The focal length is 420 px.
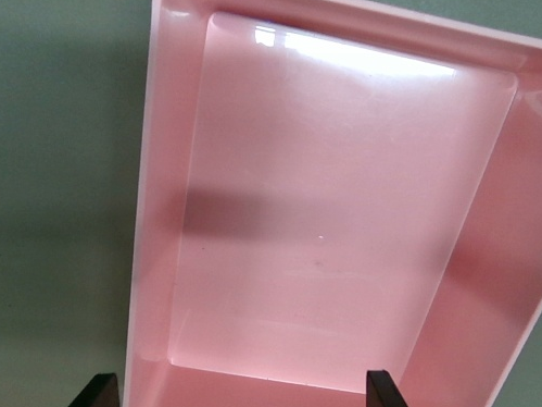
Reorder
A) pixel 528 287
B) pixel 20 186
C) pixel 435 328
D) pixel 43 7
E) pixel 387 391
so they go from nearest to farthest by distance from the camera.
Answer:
pixel 387 391 → pixel 528 287 → pixel 43 7 → pixel 20 186 → pixel 435 328

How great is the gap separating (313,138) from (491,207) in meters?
0.138

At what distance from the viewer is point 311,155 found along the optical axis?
314 millimetres

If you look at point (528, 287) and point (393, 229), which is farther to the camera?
point (393, 229)

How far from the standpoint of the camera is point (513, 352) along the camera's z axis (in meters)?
0.256

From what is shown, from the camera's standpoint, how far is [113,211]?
0.330 metres

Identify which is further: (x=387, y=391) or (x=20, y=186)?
(x=20, y=186)

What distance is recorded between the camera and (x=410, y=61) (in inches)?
11.45

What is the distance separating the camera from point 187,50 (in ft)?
0.821

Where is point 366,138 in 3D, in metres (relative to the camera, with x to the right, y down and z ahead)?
(0.070, -0.047, 0.309)

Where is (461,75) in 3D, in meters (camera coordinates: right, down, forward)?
(0.131, -0.088, 0.294)

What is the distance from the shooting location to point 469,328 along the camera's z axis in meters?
0.301

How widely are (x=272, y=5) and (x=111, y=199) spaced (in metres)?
0.188

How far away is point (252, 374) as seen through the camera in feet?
1.262

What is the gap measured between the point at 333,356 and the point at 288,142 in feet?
0.660

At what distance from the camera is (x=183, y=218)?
0.331m

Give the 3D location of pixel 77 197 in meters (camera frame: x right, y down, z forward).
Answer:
(-0.150, -0.005, 0.326)

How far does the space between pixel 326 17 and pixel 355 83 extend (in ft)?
0.225

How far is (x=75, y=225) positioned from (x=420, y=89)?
28.1 centimetres

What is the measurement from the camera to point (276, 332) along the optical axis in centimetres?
36.9

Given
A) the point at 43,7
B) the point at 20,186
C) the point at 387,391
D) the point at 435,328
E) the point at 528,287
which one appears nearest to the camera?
the point at 387,391

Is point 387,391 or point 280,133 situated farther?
point 280,133

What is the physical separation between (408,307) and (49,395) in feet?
1.149
